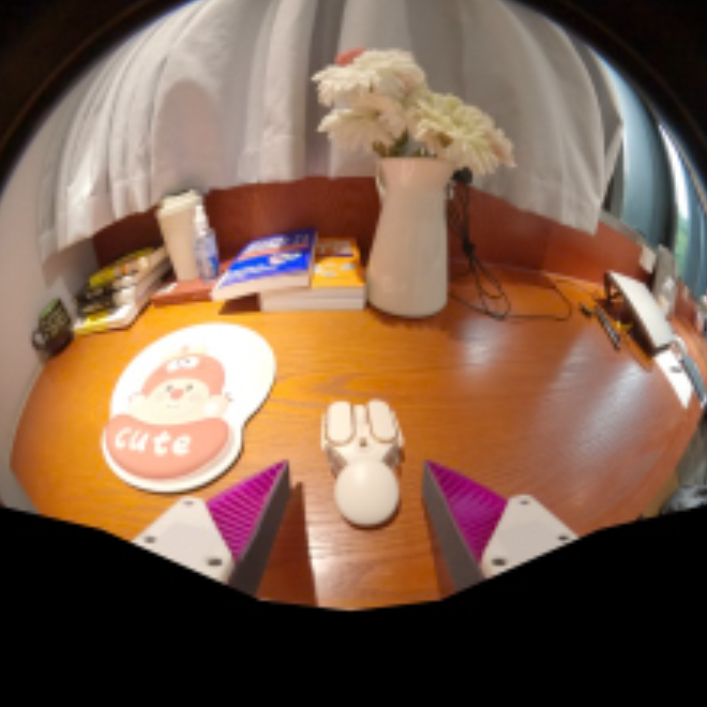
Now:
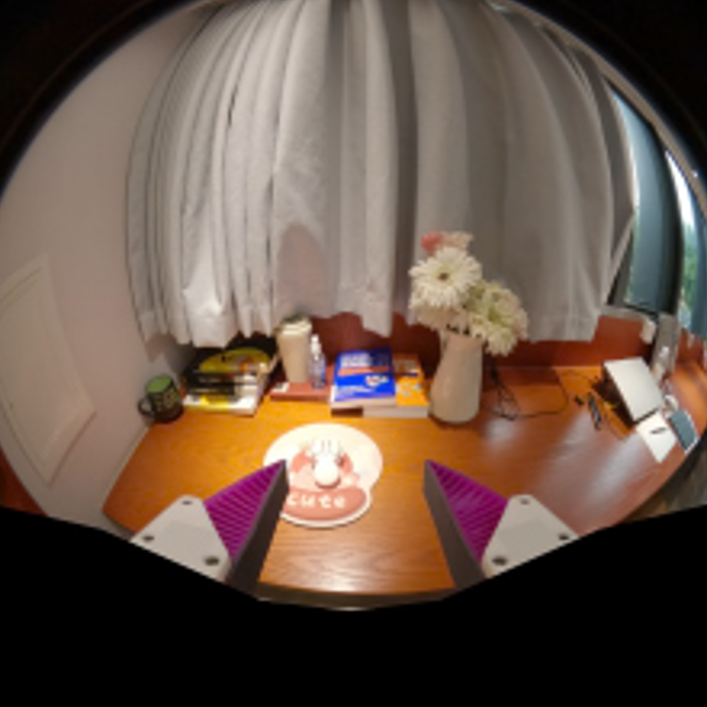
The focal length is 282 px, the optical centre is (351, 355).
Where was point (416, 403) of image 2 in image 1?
[343, 284]
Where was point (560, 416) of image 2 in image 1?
[568, 324]
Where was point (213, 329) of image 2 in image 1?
[82, 216]
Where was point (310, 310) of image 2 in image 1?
[203, 182]
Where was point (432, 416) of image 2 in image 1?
[372, 306]
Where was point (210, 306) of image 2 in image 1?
[84, 192]
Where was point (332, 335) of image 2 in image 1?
[238, 219]
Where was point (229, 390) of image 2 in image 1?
[109, 300]
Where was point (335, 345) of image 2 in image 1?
[243, 232]
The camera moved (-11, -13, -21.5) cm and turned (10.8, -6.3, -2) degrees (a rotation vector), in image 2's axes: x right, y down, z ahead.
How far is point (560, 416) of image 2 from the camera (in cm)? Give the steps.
Same point in image 1: (568, 324)
Lens distortion: too large to triangulate
Depth by eye ≈ 57.0 cm
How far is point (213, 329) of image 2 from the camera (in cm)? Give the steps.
Same point in image 1: (82, 216)
Lens distortion: too large to triangulate
Depth by eye ≈ 52.1 cm
